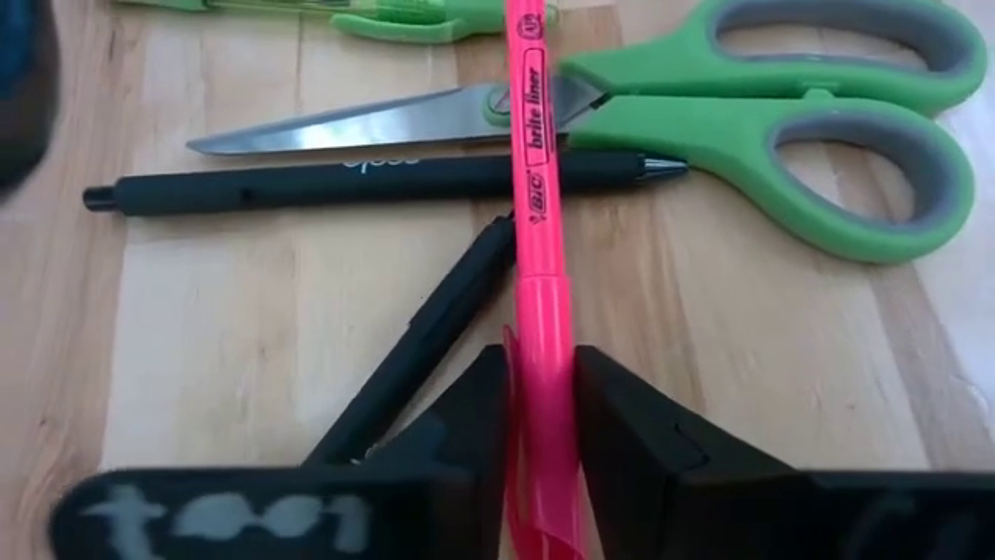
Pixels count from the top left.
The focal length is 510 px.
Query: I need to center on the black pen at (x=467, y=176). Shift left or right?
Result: The answer is left.
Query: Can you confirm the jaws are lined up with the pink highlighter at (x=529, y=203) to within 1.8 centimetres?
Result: Nope
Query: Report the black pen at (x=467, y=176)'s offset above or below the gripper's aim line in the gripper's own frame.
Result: For the arm to point straight at the black pen at (x=467, y=176), its up/down shift in gripper coordinates is 3.9 centimetres up.
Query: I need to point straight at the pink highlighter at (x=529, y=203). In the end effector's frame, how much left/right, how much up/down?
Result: Move 0.4 centimetres to the left and 3.6 centimetres up.
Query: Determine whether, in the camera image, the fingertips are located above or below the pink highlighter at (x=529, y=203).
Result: In the camera image, the fingertips are below the pink highlighter at (x=529, y=203).
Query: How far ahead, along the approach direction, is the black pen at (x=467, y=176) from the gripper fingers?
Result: Roughly 2.4 centimetres.
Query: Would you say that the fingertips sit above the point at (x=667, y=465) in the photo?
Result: Yep.
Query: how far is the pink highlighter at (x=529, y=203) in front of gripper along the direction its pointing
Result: Approximately 0.8 centimetres.
